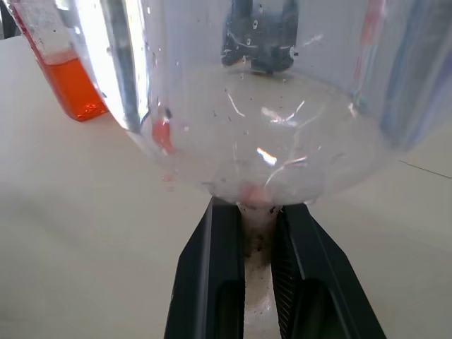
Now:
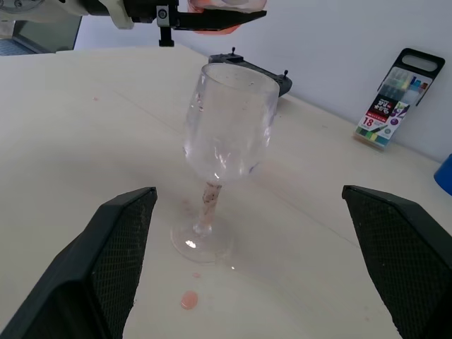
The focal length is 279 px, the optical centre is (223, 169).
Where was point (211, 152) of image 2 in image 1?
moved
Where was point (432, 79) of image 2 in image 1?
out of view
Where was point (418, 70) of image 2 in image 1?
out of view
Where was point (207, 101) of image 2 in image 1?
moved
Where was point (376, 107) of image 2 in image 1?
out of view
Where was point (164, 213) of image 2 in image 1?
[140, 216]
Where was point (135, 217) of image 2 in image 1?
on the gripper
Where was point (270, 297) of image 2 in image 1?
out of view
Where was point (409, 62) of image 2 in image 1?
out of view
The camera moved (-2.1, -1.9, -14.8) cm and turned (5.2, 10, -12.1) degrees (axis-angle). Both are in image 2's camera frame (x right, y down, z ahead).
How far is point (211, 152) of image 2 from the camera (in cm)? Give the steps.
In image 1: it moved, so can't triangulate
Depth ≈ 21.1 cm
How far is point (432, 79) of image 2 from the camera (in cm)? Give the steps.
In image 1: out of view, so can't triangulate
Depth ≈ 51.8 cm
